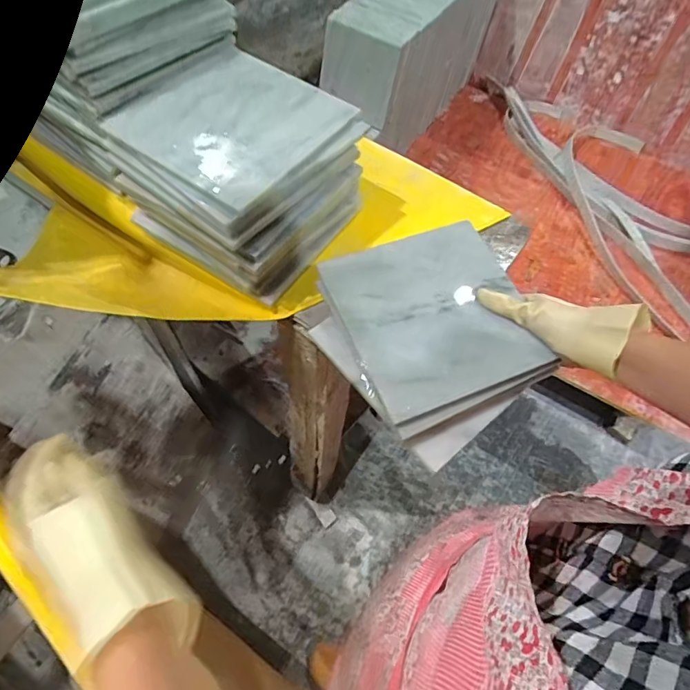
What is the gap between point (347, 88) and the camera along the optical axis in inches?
49.04

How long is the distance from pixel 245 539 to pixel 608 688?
109.1cm

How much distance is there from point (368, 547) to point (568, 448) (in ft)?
2.038

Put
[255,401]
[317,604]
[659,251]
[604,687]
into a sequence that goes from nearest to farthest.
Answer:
[604,687] < [255,401] < [317,604] < [659,251]

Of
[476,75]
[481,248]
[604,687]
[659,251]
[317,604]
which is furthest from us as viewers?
[476,75]

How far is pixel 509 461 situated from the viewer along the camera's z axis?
4.294 ft

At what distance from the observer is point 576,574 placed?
24.7 cm

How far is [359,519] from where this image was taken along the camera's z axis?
3.889ft

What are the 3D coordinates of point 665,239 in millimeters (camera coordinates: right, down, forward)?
(914, -300, 1375)

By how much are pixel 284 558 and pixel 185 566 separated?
0.224 m

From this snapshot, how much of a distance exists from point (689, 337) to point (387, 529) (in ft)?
2.990

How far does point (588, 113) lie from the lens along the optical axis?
5.314ft

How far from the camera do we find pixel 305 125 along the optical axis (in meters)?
0.512

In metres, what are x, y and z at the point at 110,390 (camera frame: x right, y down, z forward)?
(-0.381, 0.075, 0.784)

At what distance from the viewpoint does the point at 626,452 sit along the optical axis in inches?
52.86

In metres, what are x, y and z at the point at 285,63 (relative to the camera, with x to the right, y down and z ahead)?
(-0.202, -0.953, 1.634)

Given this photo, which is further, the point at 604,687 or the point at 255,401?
the point at 255,401

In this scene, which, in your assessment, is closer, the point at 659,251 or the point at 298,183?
the point at 298,183

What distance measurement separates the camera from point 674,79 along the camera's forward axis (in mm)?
1553

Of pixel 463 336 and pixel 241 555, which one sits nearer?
pixel 463 336

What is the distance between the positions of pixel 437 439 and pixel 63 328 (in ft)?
1.787

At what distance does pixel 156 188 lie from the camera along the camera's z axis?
510 mm

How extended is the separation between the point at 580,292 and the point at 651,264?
0.656ft
